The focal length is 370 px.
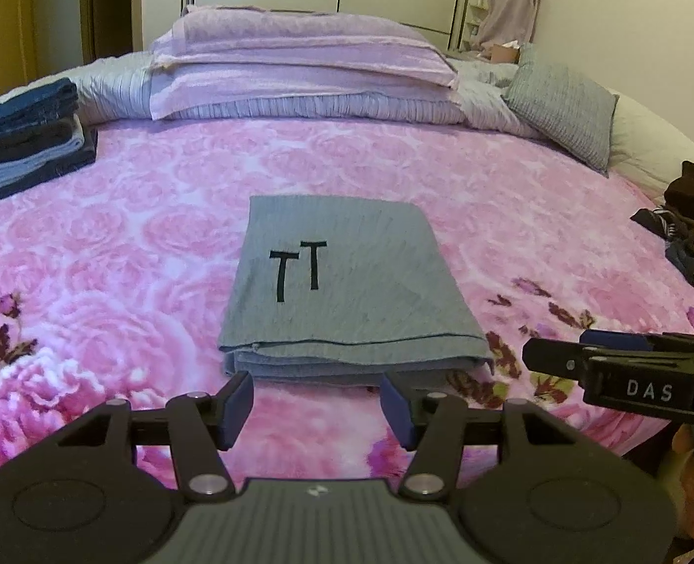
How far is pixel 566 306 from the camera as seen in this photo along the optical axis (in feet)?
1.304

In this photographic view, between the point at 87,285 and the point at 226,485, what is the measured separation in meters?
0.349

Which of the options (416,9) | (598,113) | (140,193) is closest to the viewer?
(140,193)

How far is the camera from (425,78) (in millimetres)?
743

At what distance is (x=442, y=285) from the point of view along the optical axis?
1.157 feet

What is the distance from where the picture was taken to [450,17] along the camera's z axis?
1813mm

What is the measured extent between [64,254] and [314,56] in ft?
2.050

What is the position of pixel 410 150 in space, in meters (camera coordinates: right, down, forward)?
(0.129, -0.264, 0.708)

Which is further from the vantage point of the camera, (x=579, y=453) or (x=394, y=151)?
(x=394, y=151)

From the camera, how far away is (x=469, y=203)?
1.886 ft

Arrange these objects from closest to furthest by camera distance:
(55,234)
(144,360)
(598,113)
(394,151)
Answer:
1. (144,360)
2. (55,234)
3. (394,151)
4. (598,113)

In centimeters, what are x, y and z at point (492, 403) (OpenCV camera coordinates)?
(12.1, 9.8, 27.7)

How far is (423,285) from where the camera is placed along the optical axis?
34.9cm

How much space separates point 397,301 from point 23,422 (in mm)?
333

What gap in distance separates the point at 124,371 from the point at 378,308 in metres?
0.218

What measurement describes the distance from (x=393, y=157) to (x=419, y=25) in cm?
179.9

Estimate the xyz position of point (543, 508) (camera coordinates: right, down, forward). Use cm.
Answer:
(3.6, 3.9, 5.0)

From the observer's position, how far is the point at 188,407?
0.087 m

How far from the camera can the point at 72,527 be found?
0.037 meters

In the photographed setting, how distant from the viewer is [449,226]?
511 mm

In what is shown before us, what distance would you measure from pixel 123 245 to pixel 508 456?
425mm

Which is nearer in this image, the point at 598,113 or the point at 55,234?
the point at 55,234
